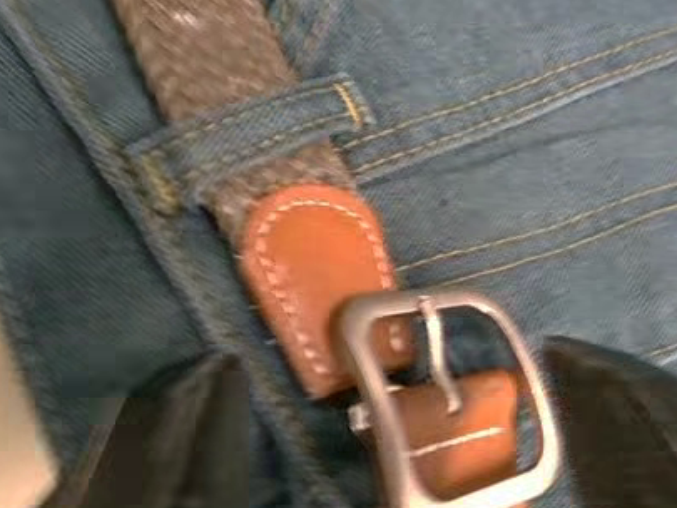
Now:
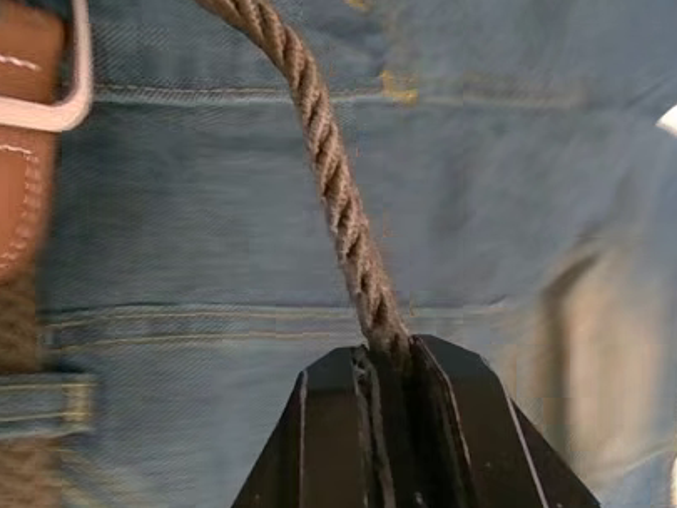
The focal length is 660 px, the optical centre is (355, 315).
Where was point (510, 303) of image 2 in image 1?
out of view
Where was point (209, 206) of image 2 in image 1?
hidden
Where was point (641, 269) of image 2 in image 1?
out of view
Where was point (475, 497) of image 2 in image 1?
on the gripper
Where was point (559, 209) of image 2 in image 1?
out of view
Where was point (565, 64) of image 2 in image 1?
out of view
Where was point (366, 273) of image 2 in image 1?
moved
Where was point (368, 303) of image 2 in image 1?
moved
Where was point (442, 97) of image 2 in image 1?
out of view
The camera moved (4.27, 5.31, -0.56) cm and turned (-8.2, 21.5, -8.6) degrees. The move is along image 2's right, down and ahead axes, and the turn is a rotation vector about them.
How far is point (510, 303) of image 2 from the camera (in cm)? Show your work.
Same point in image 1: out of view, so can't triangulate
Depth ≈ 28.6 cm
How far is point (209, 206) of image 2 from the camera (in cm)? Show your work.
Same point in image 1: hidden, so can't triangulate
Depth ≈ 18.3 cm
